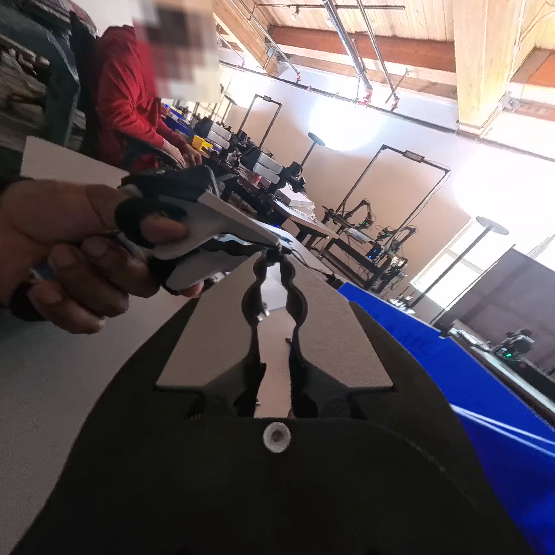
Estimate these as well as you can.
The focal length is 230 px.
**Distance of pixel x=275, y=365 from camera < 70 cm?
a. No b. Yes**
b

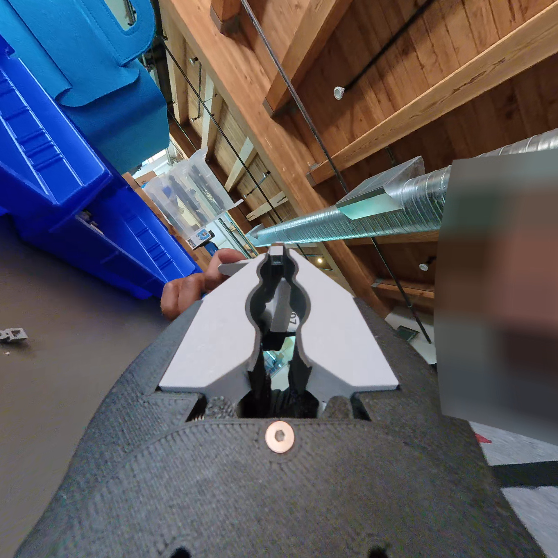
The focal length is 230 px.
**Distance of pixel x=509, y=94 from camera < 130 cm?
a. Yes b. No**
b

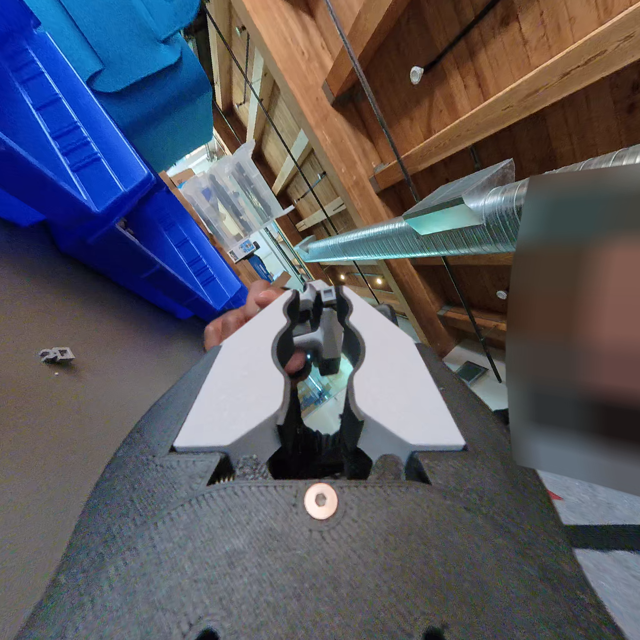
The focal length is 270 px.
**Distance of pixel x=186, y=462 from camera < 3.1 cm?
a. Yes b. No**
b

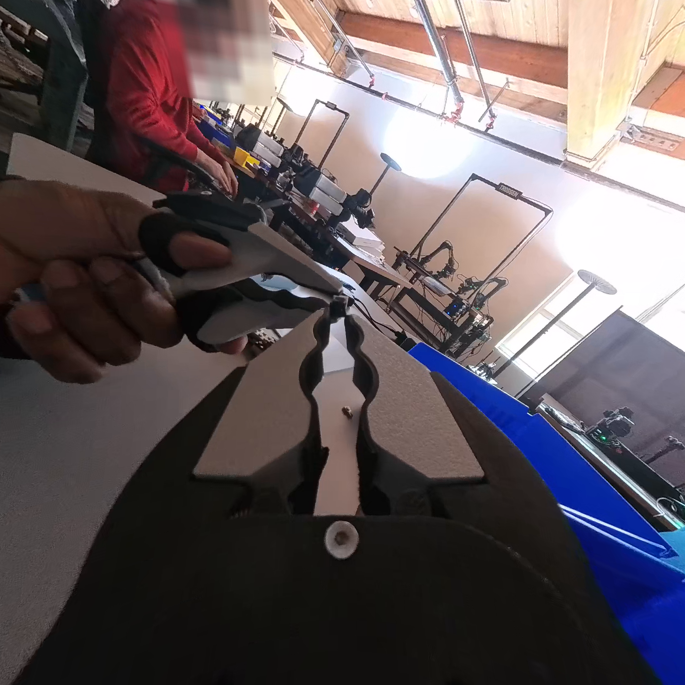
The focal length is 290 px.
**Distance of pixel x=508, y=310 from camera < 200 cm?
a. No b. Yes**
a

